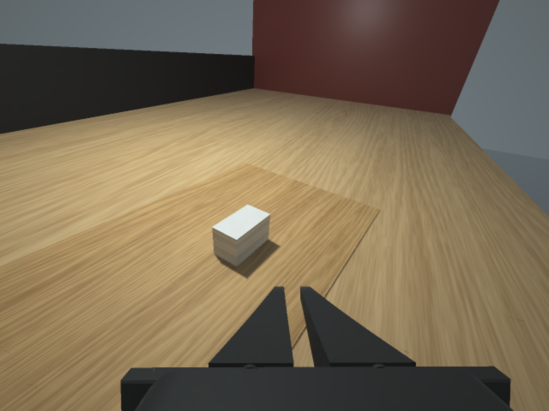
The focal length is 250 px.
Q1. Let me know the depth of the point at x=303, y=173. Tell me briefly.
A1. That's 54.1 centimeters.

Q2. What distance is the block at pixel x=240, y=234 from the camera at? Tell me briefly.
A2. Maybe 28.0 centimeters.

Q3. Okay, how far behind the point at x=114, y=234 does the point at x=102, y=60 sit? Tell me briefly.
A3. It's 45.0 centimeters farther away.

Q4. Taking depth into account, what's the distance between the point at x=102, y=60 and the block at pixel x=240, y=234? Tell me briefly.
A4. About 84.5 centimeters apart.

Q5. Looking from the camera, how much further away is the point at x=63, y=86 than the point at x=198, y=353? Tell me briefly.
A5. The gap is 49.2 centimeters.

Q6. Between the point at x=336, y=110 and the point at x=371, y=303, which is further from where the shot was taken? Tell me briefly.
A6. Looks like the point at x=336, y=110.

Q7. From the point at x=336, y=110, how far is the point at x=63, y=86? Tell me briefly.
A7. My estimate is 103.4 centimeters.

